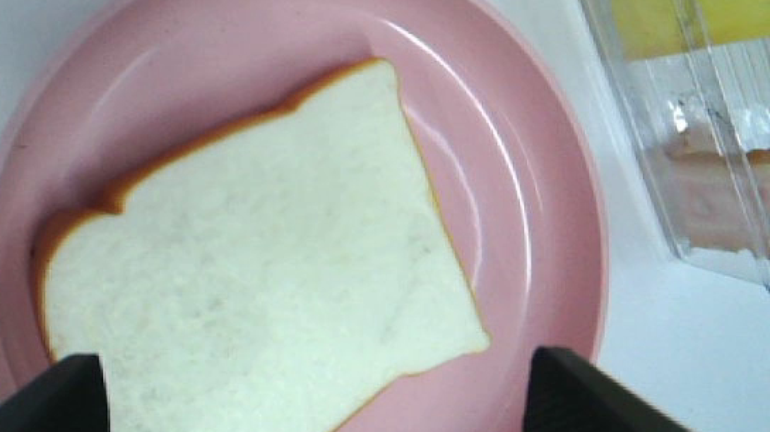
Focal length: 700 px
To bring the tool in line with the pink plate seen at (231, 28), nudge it left.
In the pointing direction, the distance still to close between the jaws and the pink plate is twelve centimetres.
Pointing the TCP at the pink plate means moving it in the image up.
